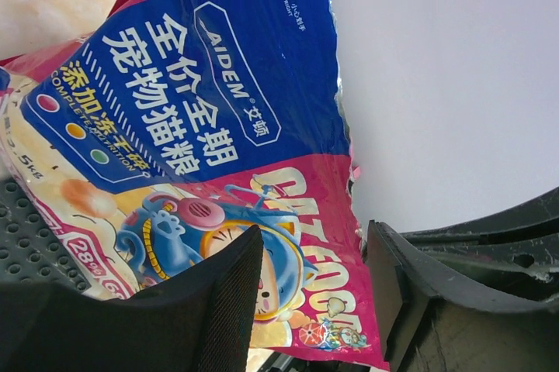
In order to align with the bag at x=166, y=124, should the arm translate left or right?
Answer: left
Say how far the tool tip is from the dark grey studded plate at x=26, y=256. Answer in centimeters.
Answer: 31.2
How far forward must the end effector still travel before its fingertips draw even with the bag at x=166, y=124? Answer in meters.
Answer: 0.066
